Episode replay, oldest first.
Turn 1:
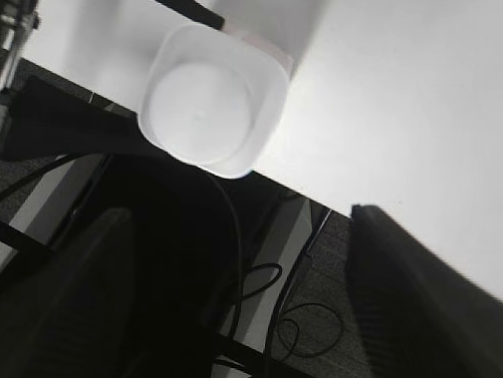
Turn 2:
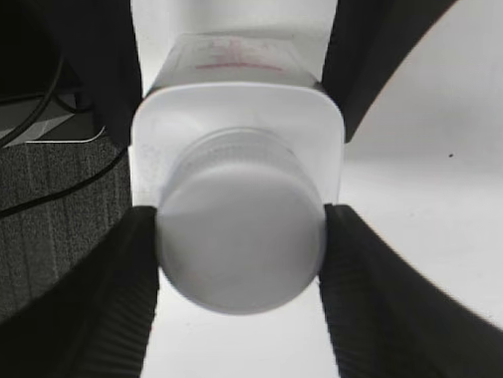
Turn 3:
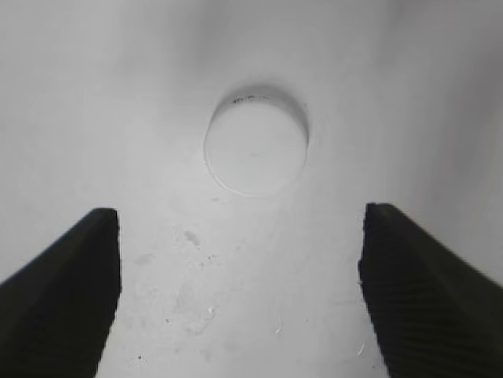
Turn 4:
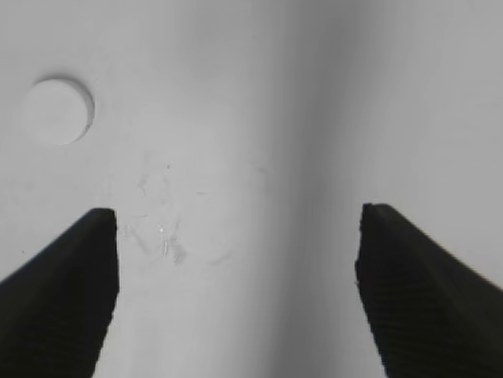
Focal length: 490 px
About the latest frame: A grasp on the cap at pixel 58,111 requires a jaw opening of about 0.042 m.
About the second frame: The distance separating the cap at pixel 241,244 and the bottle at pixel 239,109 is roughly 0.035 m.
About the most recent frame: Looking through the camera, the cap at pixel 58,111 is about 0.297 m away.
